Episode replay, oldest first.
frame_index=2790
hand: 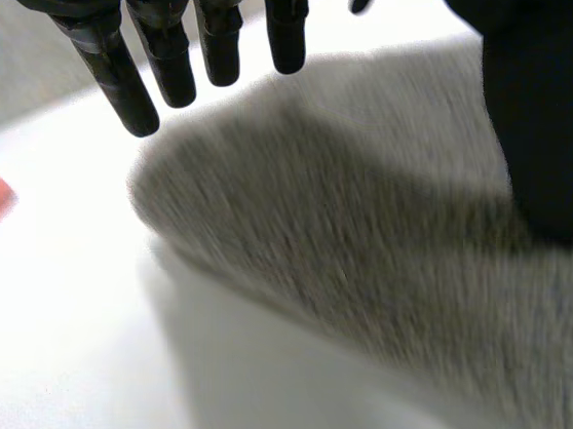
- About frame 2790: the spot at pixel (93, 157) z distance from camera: 14 inches
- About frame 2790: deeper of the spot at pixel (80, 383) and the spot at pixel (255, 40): The spot at pixel (255, 40)
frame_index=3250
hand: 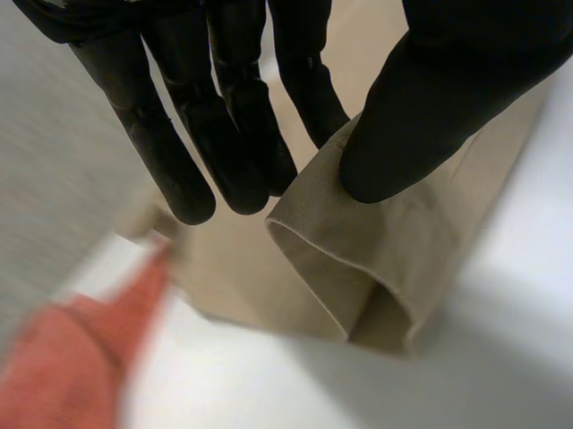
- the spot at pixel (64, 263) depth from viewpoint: 25 inches
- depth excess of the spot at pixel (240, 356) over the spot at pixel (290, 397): 2 inches
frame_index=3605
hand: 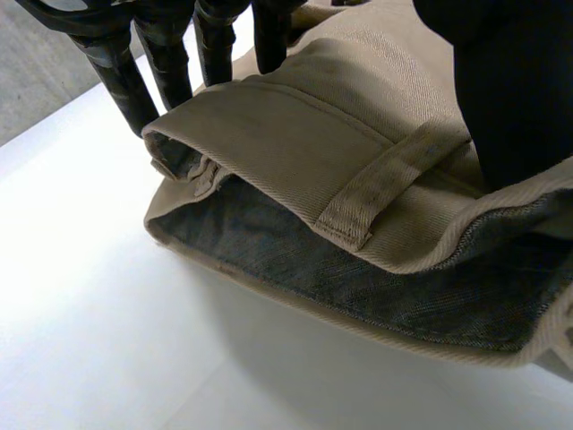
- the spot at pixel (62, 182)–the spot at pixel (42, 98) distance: 12 inches
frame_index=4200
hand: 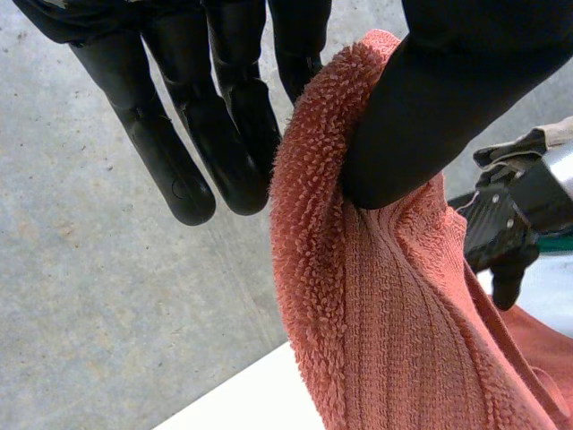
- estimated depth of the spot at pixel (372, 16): 38 inches
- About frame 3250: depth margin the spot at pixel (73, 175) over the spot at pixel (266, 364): 16 inches
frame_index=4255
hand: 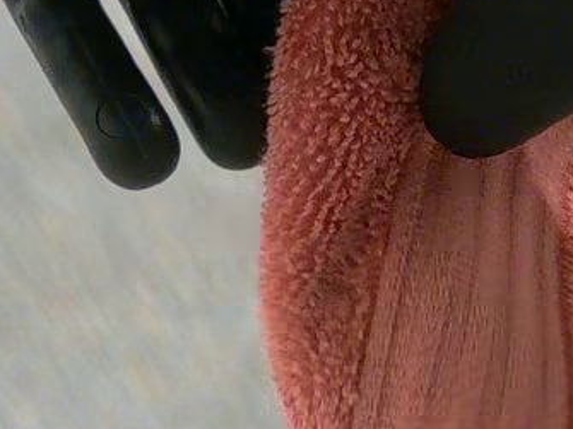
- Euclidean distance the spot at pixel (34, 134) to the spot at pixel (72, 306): 7 inches
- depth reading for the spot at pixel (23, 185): 25 inches
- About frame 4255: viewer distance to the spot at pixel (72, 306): 26 inches
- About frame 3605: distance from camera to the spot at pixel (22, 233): 10 inches
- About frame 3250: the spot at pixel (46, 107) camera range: 23 inches
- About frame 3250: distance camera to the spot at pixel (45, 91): 22 inches
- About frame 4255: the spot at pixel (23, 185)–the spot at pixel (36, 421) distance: 9 inches
